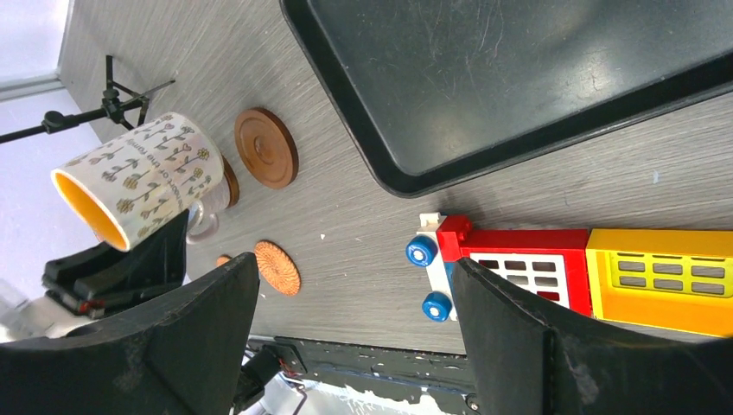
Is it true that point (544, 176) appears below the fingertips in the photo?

no

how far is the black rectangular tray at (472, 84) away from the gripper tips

8.4 inches

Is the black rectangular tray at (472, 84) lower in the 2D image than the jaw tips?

no

